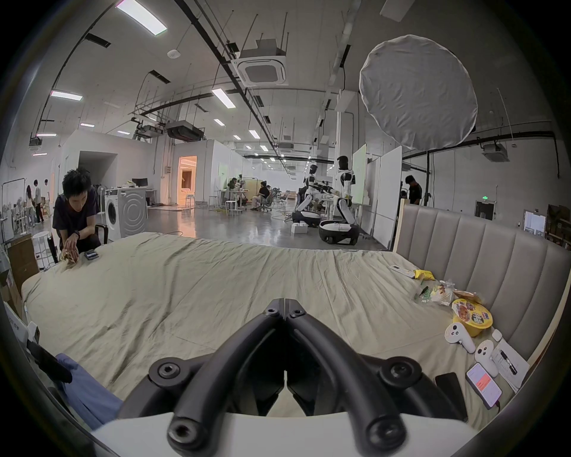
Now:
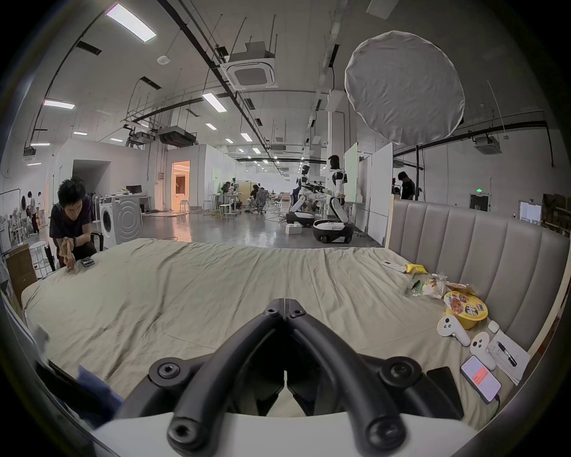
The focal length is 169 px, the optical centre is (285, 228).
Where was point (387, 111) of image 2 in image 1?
[400, 114]
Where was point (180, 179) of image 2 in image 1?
[187, 174]
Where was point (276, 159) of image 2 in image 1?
[283, 157]
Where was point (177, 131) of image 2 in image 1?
[185, 125]
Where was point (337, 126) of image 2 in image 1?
[346, 126]
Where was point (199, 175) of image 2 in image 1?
[205, 170]
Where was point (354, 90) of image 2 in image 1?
[368, 92]
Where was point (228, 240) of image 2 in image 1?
[233, 237]
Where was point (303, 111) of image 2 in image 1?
[312, 110]
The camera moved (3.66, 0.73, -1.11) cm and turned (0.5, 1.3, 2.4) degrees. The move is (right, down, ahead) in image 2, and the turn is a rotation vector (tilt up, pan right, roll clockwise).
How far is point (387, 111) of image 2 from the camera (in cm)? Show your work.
Same point in image 1: (400, 114)
Lens distortion: too large to triangulate
Estimated depth ≈ 83.3 cm
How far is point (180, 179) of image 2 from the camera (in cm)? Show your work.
Same point in image 1: (187, 174)
Lens distortion: too large to triangulate
Estimated depth ≈ 645.7 cm
